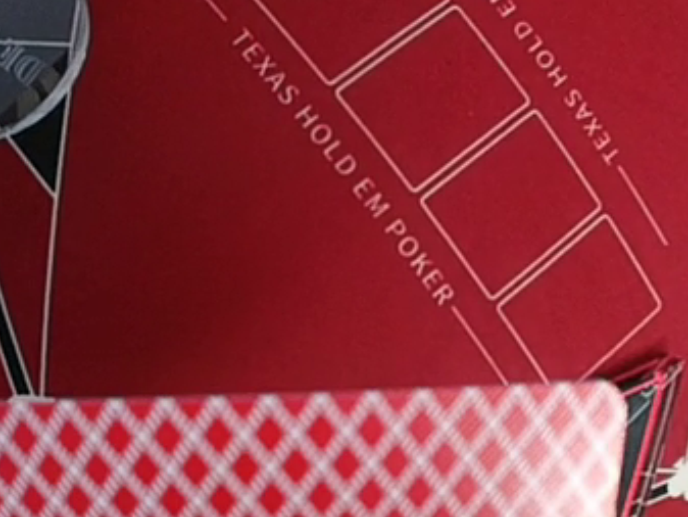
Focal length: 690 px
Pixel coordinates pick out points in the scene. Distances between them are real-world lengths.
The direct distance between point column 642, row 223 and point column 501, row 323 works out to 0.056 metres.
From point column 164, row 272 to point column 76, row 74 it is 0.061 metres.
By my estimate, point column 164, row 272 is 0.180 metres from the camera.
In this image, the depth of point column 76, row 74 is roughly 0.175 metres.
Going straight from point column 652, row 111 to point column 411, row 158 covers 0.081 metres.
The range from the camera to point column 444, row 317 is 0.192 metres.
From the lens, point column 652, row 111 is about 0.200 metres away.
